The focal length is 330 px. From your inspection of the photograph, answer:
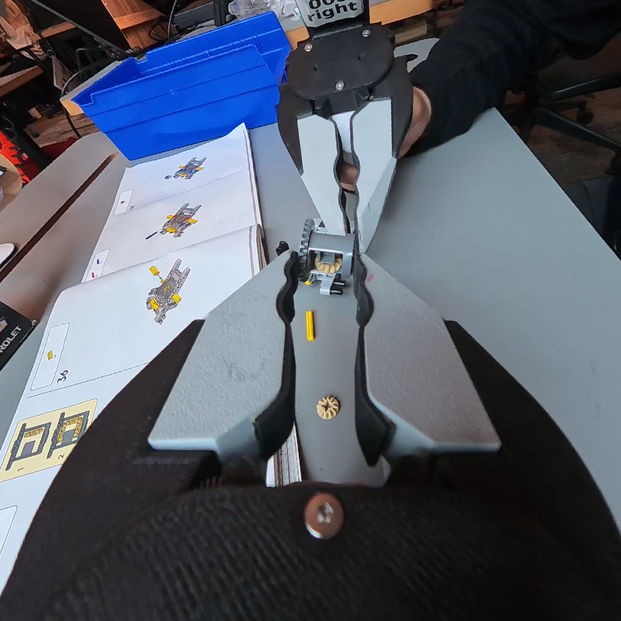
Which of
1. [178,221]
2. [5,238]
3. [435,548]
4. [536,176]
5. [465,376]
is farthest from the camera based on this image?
[5,238]

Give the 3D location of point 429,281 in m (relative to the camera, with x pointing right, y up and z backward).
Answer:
(0.085, 0.022, -0.226)

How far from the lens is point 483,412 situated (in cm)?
6.9

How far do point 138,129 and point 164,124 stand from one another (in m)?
0.04

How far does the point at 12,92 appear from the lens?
167.7 cm

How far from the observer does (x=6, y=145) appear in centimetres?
182.3

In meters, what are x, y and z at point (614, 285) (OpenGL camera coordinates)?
(0.183, 0.016, -0.186)

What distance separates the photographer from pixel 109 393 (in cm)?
24.4

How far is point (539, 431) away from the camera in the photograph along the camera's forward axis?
6.5 cm

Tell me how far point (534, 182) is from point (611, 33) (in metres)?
0.19

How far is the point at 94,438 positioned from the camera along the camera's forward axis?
69 millimetres

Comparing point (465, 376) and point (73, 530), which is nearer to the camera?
point (73, 530)

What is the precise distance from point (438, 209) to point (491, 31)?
19.6 cm

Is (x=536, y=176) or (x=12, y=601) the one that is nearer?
(x=12, y=601)

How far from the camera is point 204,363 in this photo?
0.273 feet

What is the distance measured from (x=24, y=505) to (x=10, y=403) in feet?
0.31

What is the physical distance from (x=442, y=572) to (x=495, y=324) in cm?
17.8

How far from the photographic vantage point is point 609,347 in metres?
0.17

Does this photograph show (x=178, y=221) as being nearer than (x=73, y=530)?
No

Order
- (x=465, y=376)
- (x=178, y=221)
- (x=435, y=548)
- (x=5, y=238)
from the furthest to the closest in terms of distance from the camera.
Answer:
(x=5, y=238), (x=178, y=221), (x=465, y=376), (x=435, y=548)

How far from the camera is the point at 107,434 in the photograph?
0.07 metres

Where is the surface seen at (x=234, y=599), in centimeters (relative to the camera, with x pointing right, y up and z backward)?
(-0.9, -3.6, -4.6)

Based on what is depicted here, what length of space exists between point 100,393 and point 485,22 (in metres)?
0.47
